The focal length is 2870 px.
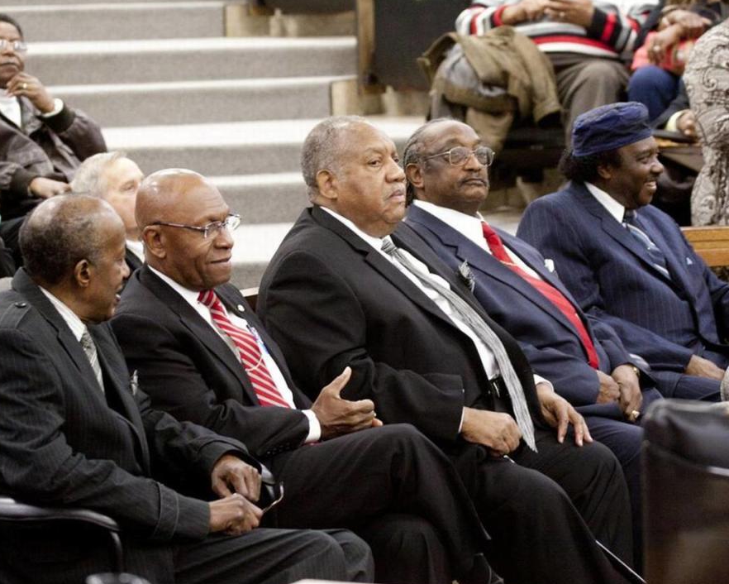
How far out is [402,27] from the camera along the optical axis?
1325 centimetres

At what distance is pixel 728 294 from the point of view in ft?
27.9

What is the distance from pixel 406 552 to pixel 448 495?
0.19m

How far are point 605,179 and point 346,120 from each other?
4.72ft

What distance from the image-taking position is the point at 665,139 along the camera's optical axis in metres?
10.8

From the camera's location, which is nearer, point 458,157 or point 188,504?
point 188,504

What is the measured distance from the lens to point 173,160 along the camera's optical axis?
12.0 metres

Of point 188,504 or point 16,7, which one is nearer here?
point 188,504

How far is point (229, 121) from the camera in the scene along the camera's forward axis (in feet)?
44.3

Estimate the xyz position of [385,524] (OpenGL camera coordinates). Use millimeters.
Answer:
(43, -479, -5920)

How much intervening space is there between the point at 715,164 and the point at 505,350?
120 inches

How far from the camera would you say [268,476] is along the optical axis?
5768mm

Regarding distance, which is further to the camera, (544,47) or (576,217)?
(544,47)

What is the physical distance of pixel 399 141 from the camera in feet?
40.0

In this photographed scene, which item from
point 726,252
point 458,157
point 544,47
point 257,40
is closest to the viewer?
point 458,157

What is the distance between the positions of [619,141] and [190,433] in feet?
8.88

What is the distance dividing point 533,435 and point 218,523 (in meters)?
1.53

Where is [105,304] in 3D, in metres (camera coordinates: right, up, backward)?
(-0.50, -0.02, -5.50)

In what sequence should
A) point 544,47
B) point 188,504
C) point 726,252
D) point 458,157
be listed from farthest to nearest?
point 544,47 → point 726,252 → point 458,157 → point 188,504

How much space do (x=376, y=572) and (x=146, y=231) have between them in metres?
0.90

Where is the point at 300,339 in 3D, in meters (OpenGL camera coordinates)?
(-0.14, -0.11, -6.49)

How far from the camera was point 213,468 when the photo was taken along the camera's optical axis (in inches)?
222

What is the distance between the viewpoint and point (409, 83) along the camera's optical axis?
13425mm
